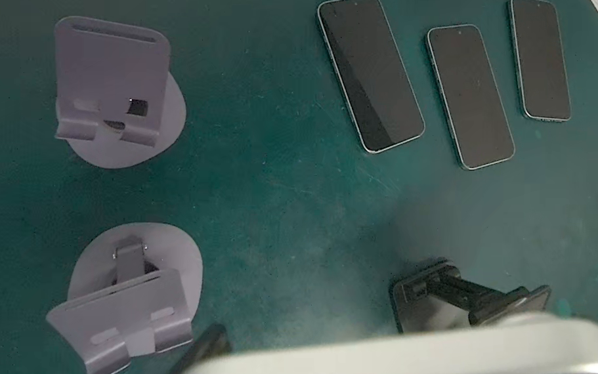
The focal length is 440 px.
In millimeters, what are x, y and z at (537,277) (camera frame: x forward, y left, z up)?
(431, -242, -87)

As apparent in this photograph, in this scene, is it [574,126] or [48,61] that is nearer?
[48,61]

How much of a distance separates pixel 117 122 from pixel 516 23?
1.375 ft

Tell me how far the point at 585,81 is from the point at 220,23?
434 mm

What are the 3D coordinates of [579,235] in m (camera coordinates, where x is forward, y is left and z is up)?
(0.449, -0.307, -0.053)

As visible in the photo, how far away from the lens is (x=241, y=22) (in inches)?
15.68

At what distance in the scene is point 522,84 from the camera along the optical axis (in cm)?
45.2

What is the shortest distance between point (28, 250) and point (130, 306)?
11.7cm

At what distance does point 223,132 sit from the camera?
383 millimetres

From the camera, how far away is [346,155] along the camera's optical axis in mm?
405

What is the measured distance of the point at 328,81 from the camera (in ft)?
1.344

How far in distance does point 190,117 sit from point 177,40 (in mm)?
63

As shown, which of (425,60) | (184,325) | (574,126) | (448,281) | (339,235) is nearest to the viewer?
(184,325)

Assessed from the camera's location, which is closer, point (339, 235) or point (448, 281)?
point (448, 281)

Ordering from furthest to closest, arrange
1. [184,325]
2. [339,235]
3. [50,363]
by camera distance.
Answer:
[339,235] → [50,363] → [184,325]

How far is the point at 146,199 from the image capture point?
0.366 meters

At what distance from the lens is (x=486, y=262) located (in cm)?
42.1

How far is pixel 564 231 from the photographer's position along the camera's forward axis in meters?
0.446

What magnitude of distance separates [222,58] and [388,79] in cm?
15.4

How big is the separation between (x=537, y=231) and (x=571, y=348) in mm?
425

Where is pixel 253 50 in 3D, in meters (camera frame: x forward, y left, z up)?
(0.397, 0.039, 0.115)

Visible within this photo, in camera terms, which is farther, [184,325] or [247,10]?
[247,10]

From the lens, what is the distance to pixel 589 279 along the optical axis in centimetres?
44.5
